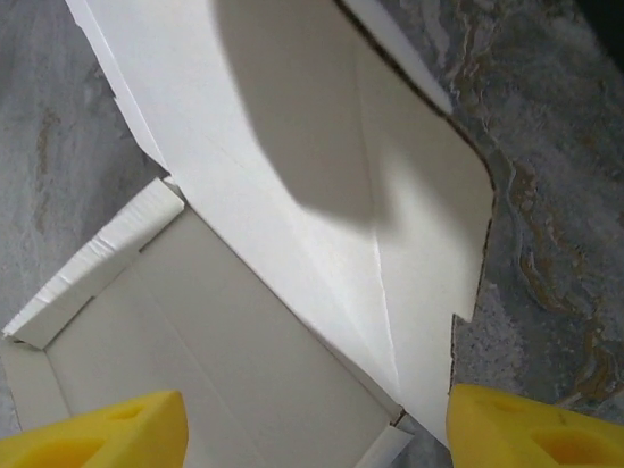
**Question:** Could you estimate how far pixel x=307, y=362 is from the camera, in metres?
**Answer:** The depth is 0.207 metres.

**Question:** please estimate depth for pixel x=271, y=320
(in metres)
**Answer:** I'd estimate 0.224 metres.

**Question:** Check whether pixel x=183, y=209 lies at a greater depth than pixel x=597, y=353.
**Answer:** yep

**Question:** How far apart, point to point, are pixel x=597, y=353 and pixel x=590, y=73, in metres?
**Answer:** I get 0.161 metres.

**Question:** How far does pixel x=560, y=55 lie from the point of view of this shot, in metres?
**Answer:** Depth: 0.264 metres.

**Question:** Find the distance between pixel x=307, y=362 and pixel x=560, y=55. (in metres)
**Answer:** 0.232 metres

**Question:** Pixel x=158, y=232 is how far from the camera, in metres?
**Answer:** Somewhere near 0.280 metres.

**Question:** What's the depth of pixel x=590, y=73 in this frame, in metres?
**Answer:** It's about 0.254 metres away.

